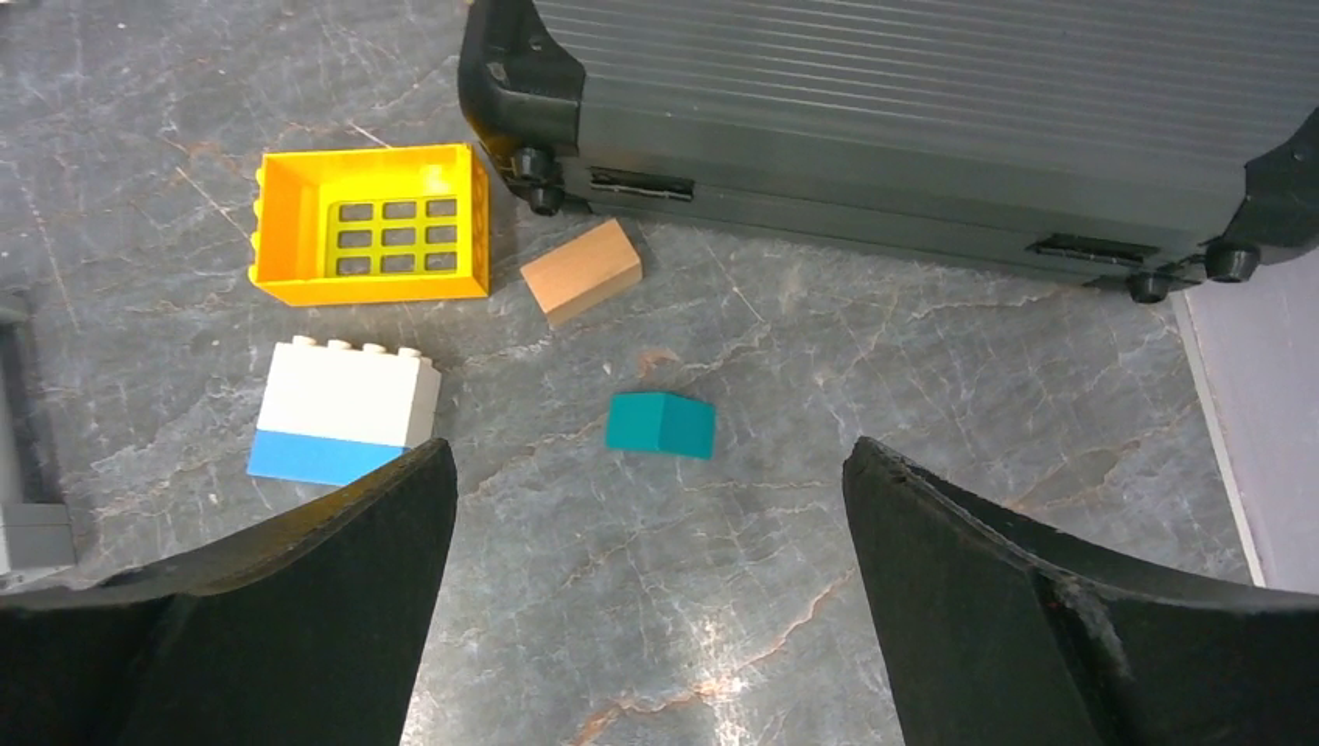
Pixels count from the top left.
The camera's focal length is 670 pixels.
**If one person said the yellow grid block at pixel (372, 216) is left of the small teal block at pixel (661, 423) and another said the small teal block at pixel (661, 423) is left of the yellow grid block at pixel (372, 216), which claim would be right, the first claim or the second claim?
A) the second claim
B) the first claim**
B

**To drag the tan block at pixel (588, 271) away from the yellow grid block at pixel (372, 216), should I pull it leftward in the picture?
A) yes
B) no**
B

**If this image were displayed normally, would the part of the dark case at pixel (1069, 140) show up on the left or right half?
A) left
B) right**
B

